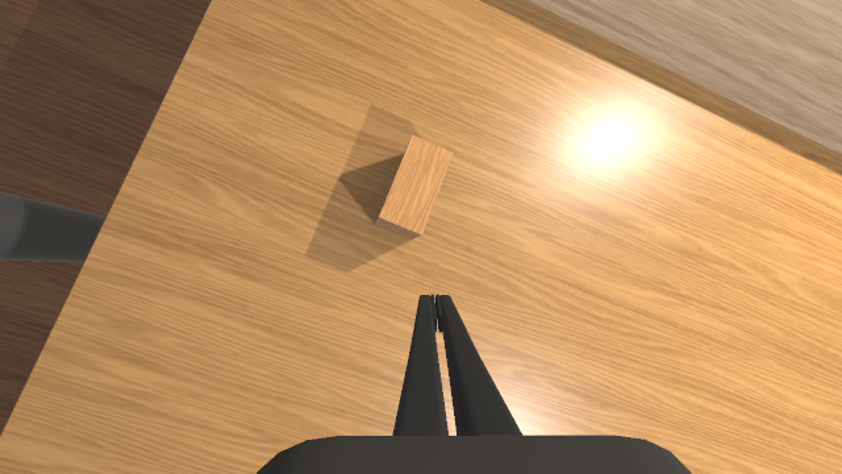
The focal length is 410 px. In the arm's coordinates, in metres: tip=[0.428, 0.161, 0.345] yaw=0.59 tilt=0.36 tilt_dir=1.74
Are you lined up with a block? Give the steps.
Block: pixel (415, 188)
Going straight down, the gripper lands at: (379, 282)
Error right in the image ≈ 0.027 m
Error up in the image ≈ 0.095 m
Image right, in the arm's axes = (cos(yaw), sin(yaw)) = (cos(0.59), sin(0.59)) = (0.831, 0.556)
Image up, in the arm's axes = (-sin(yaw), cos(yaw)) = (-0.556, 0.831)
Move = error right × image right + error up × image up = 0.027 × (0.831, 0.556) + 0.095 × (-0.556, 0.831) = (-0.030, 0.094) m
New position = tip + move = (0.428, 0.161) + (-0.030, 0.094) = (0.398, 0.255) m
Length of the move = √((-0.030)² + 0.094²) = 0.099 m
Lined up (within 0.02 m)? 0.099 ≥ 0.02, so no
